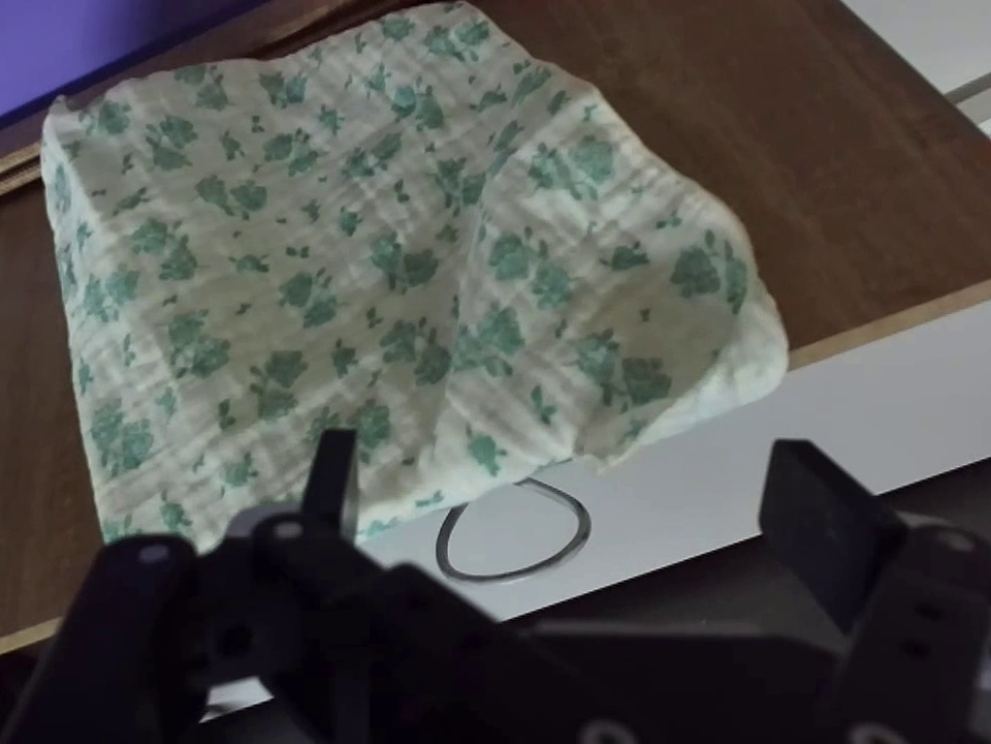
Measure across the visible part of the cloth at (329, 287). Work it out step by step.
True size: about 21.1 cm
Opposite edges: (71, 353), (705, 192)
Size in pixels = sqrt((705 - 71)^2 + (353 - 192)^2) = 654 px
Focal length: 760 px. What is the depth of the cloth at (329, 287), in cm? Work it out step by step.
Distance = focal length * true size / size in pixels = 760 * 21.1 / 654 = 24.5 cm
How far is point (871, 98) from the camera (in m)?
0.233
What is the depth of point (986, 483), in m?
0.574
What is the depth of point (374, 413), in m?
0.221
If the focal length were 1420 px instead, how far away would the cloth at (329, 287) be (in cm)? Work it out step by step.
Distance = focal length * true size / size in pixels = 1420 * 21.1 / 654 = 45.8 cm
